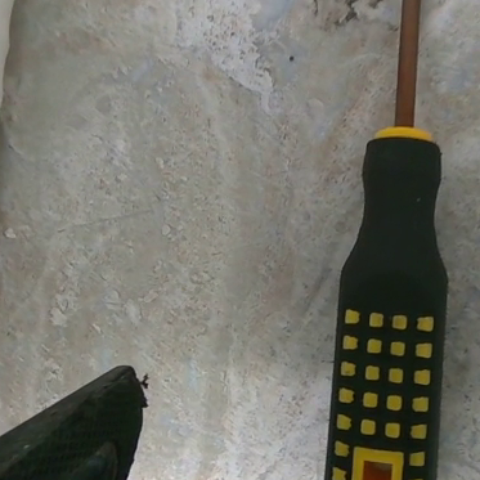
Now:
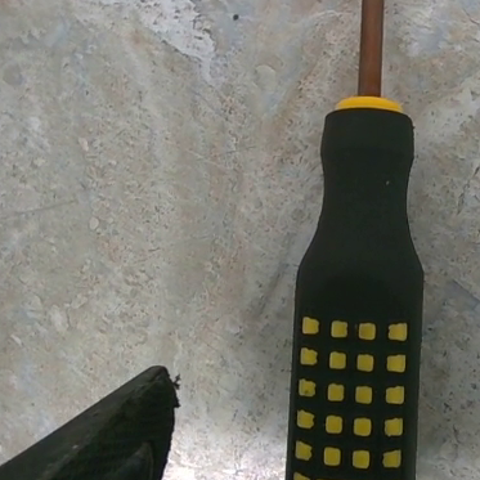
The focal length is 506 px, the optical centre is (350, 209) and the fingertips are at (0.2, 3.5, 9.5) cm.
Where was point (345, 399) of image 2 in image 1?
[380, 379]
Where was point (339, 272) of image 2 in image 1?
[376, 272]
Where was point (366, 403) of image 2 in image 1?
[397, 382]
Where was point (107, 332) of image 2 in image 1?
[173, 323]
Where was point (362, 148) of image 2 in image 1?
[397, 170]
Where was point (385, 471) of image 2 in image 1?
[413, 441]
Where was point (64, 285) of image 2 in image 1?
[139, 282]
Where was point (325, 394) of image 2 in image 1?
[363, 374]
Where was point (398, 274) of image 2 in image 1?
[426, 275]
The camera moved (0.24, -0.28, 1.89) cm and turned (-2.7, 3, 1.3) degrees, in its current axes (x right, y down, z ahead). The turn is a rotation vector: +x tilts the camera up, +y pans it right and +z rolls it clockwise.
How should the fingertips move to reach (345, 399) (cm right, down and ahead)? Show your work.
In image 1: (380, 379)
Lens distortion: small
With the camera's turn undone = (380, 379) rotated by (2.7, -3, -1.3) degrees = (357, 352)
Disparity in y = 352 - 399 = -47 px
Pixels from centre = 352 - 209 = 143 px
Depth = (focal length · move down - pixels from centre · move ahead) / disparity = (506 · (-0.28) - 143 · 1.89) / (-47) = (-141.68 - 270.27) / (-47) = -411.95 / (-47) = 8.8 cm
Right of the camera = (x - centre x) · depth / focal length = (345 - 350) · 8.8 / 506 = -0.1 cm
Down from the camera = (y - centre y) · depth / focal length = (399 - 209) · 8.8 / 506 = 3.3 cm
From the fingertips = (right, down, depth) - fingertips = (-0.1, 3.3, 8.8) - (0.2, 3.5, 9.5) = (-0.3, -0.2, -0.7) cm
Would the fingertips close on that exact spot? yes
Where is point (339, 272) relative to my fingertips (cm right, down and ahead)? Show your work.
In image 1: (376, 272)
Lens distortion: small
With the camera's turn undone = (376, 272) rotated by (2.7, -3, -1.3) degrees = (351, 248)
Disparity in y = 248 - 272 = -24 px
Pixels from centre = 248 - 209 = 39 px
Depth = (focal length · move down - pixels from centre · move ahead) / disparity = (506 · (-0.28) - 39 · 1.89) / (-24) = (-141.68 - 73.71) / (-24) = -215.39 / (-24) = 9.0 cm
Right of the camera = (x - centre x) · depth / focal length = (339 - 350) · 9.0 / 506 = -0.2 cm
Down from the camera = (y - centre y) · depth / focal length = (272 - 209) · 9.0 / 506 = 1.1 cm
From the fingertips = (right, down, depth) - fingertips = (-0.2, 1.1, 9.0) - (0.2, 3.5, 9.5) = (-0.4, -2.4, -0.5) cm
Would the fingertips close on that exact spot? no
